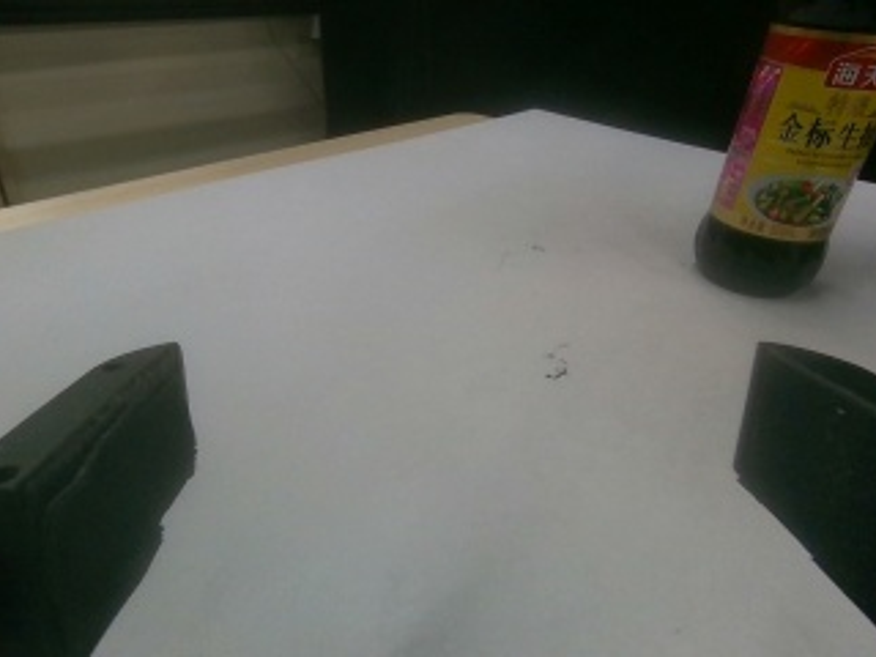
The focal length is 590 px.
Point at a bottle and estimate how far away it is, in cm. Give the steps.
Location: (797, 151)
Endpoints: (743, 110), (863, 163)
Apparent size = √((863 - 743)² + (163 - 110)²) = 131 px
True size ≈ 6.1 cm
Depth = focal length · true size / apparent size = 590 · 6.1 / 131 = 27.5 cm
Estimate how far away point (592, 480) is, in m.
0.206
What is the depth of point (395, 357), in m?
0.263
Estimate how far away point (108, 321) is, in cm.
27.6
